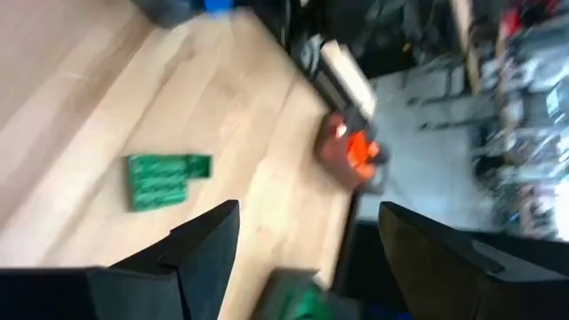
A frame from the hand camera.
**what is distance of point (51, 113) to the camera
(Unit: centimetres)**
27.6cm

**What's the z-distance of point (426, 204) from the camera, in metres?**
3.869m

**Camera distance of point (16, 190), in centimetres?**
25.5cm

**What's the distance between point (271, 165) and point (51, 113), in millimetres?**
311mm

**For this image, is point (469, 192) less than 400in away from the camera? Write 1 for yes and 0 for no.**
1

